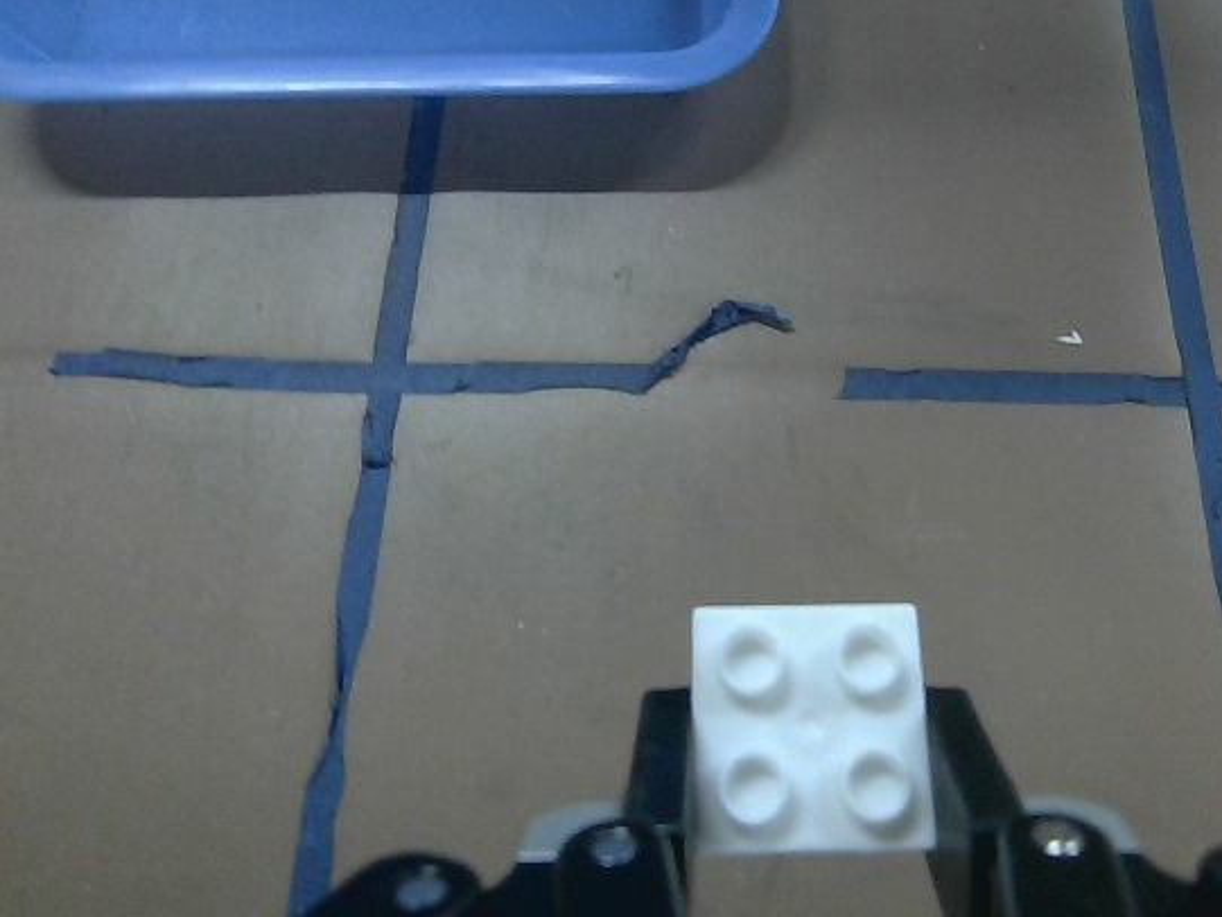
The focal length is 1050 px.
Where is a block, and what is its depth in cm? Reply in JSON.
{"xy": [809, 737], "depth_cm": 14.1}
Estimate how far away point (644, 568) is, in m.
0.289
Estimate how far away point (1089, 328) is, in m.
0.315
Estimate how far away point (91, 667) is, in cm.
28.1
